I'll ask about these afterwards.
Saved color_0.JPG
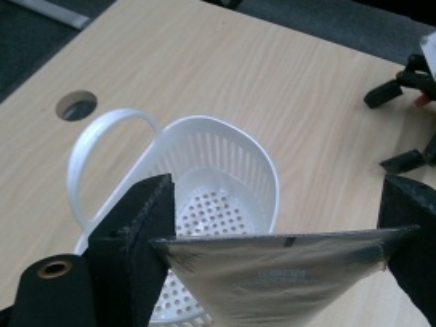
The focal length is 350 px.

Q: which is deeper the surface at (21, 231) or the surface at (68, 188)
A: surface at (21, 231)
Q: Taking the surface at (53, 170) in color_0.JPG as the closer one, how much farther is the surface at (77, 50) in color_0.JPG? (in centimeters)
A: 10.5
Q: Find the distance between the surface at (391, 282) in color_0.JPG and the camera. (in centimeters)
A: 30.4
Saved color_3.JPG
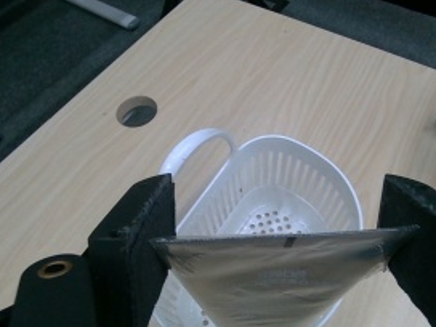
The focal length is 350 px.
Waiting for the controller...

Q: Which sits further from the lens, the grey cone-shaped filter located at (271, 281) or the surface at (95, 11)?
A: surface at (95, 11)
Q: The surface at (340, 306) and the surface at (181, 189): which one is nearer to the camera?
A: surface at (340, 306)
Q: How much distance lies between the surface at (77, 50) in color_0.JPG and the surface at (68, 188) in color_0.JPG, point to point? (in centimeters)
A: 34.6
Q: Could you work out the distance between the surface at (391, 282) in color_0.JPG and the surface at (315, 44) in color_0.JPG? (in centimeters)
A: 32.9
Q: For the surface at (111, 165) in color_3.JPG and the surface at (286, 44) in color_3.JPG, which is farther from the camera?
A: surface at (286, 44) in color_3.JPG
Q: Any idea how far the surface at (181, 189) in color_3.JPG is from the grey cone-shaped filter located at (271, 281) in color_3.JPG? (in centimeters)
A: 29.7
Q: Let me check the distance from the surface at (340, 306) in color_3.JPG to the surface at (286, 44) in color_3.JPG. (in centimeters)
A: 34.5
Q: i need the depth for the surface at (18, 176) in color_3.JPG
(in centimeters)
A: 39.9
